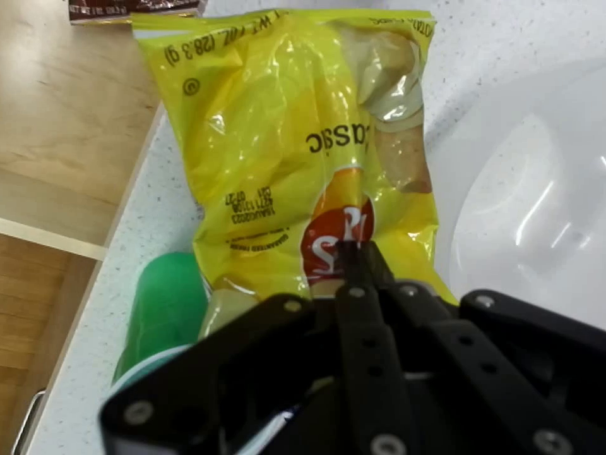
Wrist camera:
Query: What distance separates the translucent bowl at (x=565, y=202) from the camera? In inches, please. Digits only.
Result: 16.2
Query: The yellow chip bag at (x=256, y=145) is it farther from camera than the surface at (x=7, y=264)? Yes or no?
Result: no
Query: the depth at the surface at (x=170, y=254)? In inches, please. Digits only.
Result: 12.4
